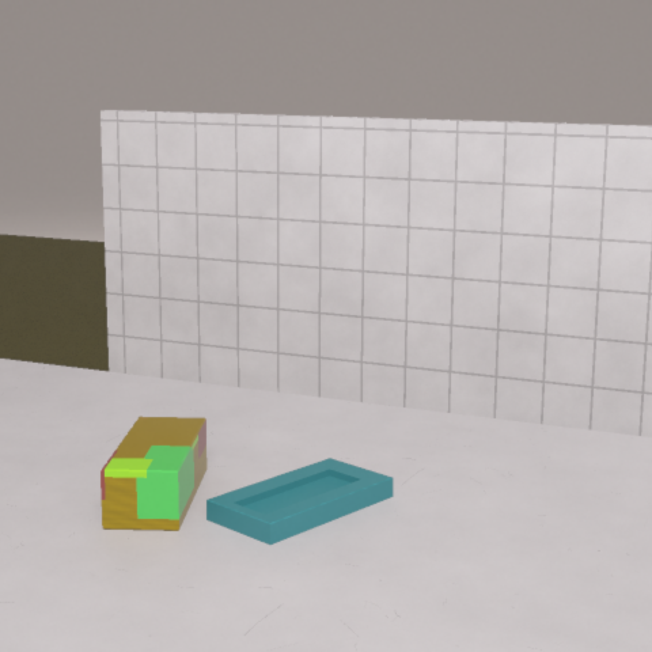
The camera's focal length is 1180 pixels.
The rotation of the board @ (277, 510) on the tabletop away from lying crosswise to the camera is 46°.
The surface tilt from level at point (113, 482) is 90°.
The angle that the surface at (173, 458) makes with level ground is 0°.
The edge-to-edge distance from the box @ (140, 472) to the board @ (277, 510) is 0.5 inches.
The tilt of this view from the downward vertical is 78°.
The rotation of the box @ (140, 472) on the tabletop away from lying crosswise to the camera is 87°.
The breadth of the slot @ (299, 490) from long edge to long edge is 1.0 inches.
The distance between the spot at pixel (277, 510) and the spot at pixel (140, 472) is 2.9 inches.
